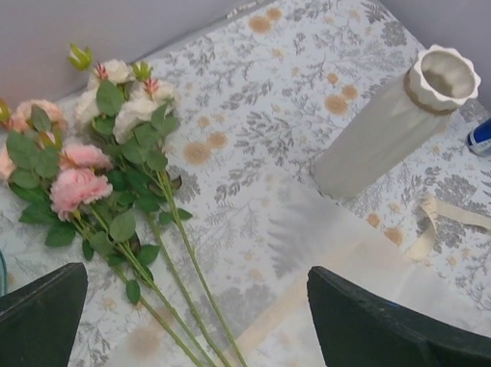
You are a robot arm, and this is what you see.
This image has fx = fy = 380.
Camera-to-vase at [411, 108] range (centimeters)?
The vase at [411, 108] sits about 39.1 centimeters away.
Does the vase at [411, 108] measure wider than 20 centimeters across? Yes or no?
No.
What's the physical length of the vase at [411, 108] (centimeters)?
around 24.6 centimeters
